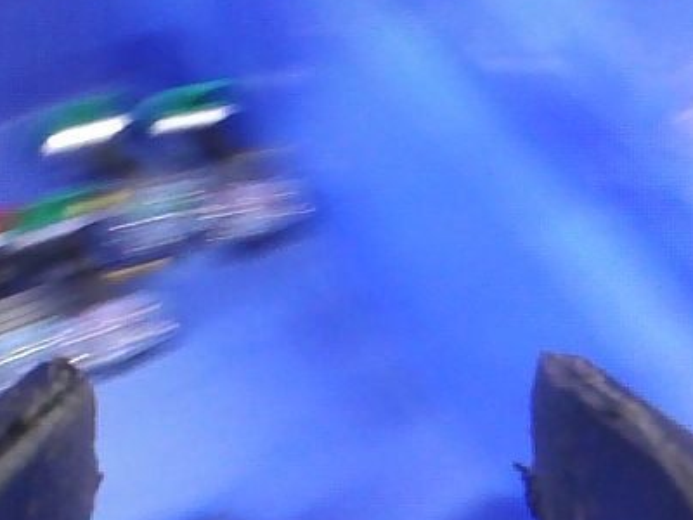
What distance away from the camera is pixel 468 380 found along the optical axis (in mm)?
362

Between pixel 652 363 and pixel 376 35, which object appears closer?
pixel 652 363

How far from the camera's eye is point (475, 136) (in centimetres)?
26.4

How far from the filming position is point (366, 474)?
1.176ft

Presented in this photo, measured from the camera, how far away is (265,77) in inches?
14.99

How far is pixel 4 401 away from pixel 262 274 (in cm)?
28.5

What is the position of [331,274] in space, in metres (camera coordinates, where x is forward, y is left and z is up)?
(0.388, 0.007, -0.007)

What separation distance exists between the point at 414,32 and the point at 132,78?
0.191 metres

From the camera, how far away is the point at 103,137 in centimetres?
36.5

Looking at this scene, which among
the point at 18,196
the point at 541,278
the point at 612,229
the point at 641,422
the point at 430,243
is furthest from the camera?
the point at 18,196

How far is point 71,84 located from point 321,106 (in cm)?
12.5

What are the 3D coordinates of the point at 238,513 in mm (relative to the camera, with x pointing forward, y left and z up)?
(345, 44, -101)

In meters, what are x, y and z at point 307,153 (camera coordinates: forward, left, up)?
(0.377, 0.017, 0.048)

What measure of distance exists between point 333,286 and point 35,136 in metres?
0.156

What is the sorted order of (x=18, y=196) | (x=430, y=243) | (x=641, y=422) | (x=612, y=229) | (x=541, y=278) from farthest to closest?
(x=18, y=196)
(x=430, y=243)
(x=541, y=278)
(x=612, y=229)
(x=641, y=422)

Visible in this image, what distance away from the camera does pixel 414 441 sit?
367mm

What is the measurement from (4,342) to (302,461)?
129 mm

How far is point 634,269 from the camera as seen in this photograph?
0.789 ft

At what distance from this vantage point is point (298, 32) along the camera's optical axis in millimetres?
331

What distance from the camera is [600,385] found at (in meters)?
0.104

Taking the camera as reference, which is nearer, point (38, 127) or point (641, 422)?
point (641, 422)

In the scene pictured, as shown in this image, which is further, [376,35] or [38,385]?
[376,35]
